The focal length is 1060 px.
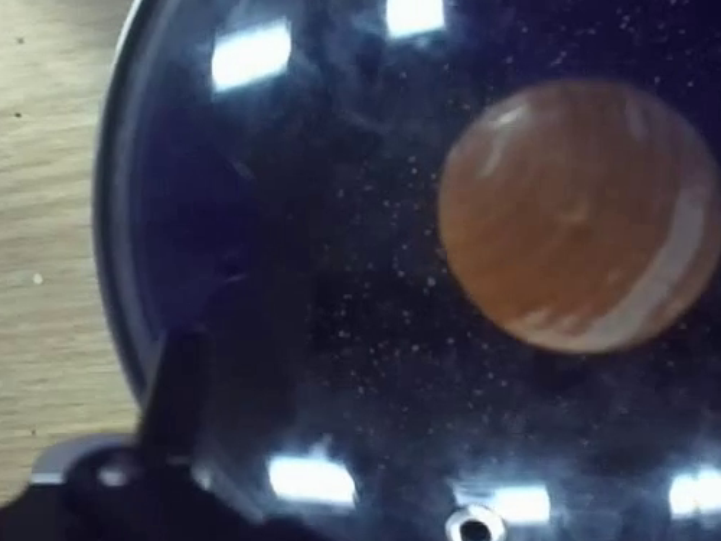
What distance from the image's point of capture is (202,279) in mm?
188

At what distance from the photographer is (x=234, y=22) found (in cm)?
18.4

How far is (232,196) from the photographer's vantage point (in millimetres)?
187

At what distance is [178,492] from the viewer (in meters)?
0.112

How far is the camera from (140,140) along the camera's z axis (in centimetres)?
18.6

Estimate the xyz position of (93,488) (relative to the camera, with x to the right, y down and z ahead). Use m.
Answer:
(-0.028, 0.023, 0.111)

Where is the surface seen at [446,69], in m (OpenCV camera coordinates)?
(0.014, -0.034, 0.180)

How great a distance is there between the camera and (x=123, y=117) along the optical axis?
18.5 cm

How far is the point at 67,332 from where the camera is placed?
0.280 meters

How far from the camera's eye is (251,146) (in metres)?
0.186

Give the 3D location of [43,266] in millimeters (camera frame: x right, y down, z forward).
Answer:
(-85, -1, 279)

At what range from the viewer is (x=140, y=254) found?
0.187m
